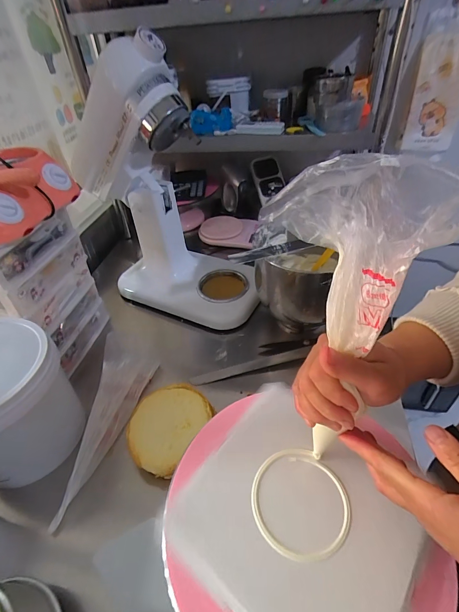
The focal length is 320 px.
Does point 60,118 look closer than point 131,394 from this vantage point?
No

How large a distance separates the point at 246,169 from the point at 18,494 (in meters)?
0.97

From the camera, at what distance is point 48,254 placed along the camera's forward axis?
0.57 m

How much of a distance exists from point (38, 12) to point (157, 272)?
723 millimetres

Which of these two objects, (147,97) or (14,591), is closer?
(14,591)

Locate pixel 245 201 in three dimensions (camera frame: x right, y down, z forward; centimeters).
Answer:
(5.5, -35.0, 106.5)

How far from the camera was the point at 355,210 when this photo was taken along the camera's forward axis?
0.742 ft

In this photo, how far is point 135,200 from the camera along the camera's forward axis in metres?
0.70

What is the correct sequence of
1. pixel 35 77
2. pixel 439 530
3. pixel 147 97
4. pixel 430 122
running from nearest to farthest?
pixel 439 530 < pixel 147 97 < pixel 35 77 < pixel 430 122

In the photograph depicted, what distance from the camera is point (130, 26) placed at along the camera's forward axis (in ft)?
2.47

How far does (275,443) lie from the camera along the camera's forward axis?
1.253ft

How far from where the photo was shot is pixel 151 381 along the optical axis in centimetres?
64.1

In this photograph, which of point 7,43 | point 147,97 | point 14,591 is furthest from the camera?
point 7,43

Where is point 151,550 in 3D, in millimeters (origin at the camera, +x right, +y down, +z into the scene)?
(-100, 314, 406)

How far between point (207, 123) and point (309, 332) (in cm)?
57.6

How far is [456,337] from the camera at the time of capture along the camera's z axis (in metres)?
0.32

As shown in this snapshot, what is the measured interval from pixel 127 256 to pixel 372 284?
98.6 cm

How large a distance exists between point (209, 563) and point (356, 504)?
0.523 feet

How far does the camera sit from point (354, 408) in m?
0.27

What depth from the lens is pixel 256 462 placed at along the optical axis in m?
0.37

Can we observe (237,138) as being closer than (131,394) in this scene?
No

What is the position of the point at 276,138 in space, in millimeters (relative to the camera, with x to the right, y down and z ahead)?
(117, -420, 792)

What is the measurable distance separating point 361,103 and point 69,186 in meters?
0.68
